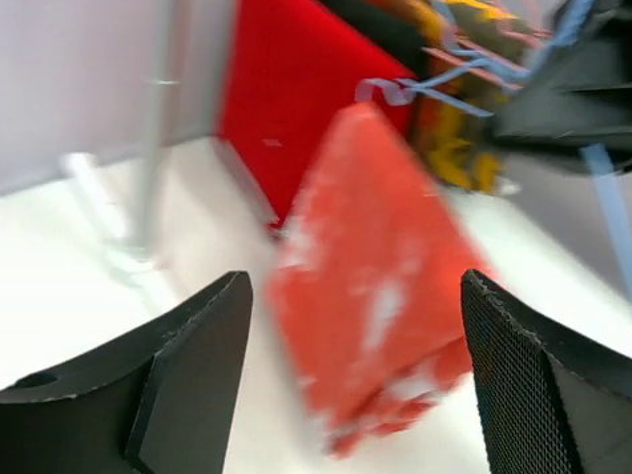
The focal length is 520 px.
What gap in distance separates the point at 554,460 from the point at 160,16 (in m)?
0.417

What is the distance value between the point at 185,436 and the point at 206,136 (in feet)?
2.408

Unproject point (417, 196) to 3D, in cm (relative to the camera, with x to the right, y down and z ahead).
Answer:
(6.9, -2.8, 35.1)

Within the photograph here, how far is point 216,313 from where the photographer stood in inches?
4.69

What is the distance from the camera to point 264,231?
0.689 metres

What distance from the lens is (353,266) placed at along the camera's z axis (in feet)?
1.315

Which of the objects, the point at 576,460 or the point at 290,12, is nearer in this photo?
the point at 576,460

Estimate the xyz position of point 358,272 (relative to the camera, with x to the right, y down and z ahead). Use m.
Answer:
(0.033, 0.026, 0.393)

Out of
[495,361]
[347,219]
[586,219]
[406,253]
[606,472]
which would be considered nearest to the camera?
[606,472]

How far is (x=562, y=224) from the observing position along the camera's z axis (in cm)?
81.6

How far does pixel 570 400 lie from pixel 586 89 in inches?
7.54

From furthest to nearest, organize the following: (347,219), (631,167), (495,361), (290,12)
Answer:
(290,12), (347,219), (631,167), (495,361)

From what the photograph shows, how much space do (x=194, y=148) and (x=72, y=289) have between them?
278 millimetres

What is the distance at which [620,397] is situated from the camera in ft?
0.196

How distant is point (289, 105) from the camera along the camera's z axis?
1.924 feet

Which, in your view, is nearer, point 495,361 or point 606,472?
point 606,472

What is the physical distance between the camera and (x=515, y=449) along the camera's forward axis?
9.9 cm

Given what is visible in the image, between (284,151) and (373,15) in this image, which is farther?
(284,151)

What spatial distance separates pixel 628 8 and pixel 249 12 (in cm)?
45.8

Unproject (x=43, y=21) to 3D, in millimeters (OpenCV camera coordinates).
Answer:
(-290, -229, 559)

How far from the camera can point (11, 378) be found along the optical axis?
1.673 ft

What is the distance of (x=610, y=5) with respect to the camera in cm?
22.6

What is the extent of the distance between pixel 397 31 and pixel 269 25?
14.6cm
